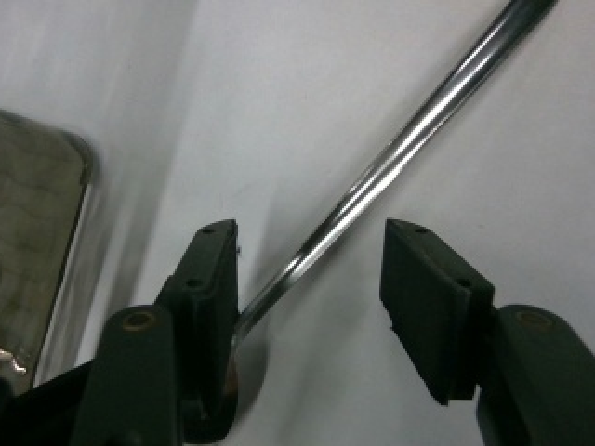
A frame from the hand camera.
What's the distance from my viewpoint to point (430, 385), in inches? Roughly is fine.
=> 3 inches
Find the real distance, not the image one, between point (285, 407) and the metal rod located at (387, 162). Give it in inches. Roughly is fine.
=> 3 inches
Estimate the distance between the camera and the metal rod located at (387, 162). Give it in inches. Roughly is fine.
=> 5 inches
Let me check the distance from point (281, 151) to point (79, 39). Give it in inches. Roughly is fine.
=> 3 inches
